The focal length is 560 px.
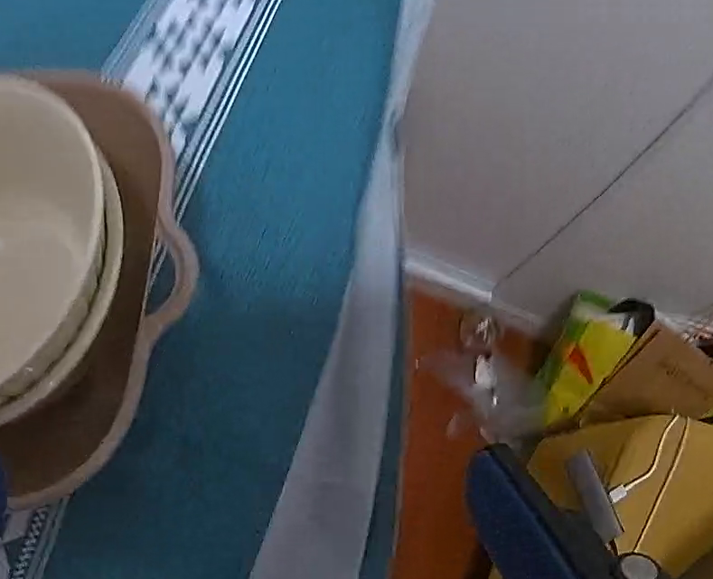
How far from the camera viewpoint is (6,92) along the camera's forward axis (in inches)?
5.88

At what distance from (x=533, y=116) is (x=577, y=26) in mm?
145

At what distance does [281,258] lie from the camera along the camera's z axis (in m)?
0.24

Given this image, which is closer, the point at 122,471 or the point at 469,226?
the point at 122,471

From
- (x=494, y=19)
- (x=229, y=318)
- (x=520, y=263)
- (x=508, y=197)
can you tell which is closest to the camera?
(x=229, y=318)

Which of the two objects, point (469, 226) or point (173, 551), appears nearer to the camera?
point (173, 551)

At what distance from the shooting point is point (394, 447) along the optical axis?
19.0 cm

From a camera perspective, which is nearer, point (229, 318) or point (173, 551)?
point (173, 551)

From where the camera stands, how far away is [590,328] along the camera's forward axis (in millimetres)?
812

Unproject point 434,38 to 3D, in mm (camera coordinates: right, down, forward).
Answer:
(93, -263, 549)

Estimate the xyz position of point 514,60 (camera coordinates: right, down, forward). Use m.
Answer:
(0.174, -0.233, 0.534)

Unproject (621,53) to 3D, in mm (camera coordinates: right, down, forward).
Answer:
(269, -222, 465)

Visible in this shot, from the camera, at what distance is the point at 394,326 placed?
0.19m

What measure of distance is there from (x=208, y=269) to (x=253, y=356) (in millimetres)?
43

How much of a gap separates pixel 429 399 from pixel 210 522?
2.846 ft

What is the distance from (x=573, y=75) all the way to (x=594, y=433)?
18.27 inches

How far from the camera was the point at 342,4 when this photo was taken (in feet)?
0.95

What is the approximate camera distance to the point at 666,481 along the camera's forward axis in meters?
0.57

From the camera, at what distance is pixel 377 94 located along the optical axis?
0.893 feet

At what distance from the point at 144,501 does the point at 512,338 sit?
960mm

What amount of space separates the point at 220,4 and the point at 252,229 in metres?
0.14

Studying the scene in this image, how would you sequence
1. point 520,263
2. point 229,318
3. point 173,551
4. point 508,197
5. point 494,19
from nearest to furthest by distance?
1. point 173,551
2. point 229,318
3. point 494,19
4. point 508,197
5. point 520,263

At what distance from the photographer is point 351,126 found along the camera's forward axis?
26.4 cm
